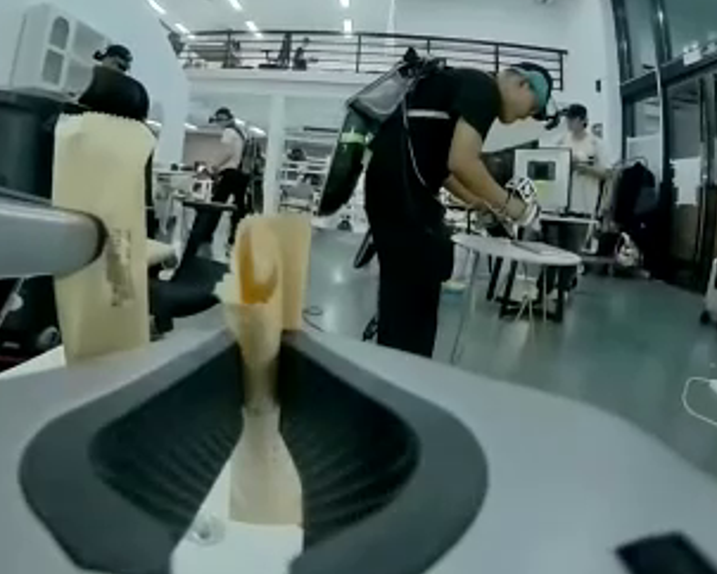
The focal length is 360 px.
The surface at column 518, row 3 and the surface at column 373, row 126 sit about 6.09 meters from each other.
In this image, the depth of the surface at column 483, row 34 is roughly 5.09 meters.
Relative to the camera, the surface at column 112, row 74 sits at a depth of 1.10 meters.
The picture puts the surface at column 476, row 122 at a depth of 1.20 meters.
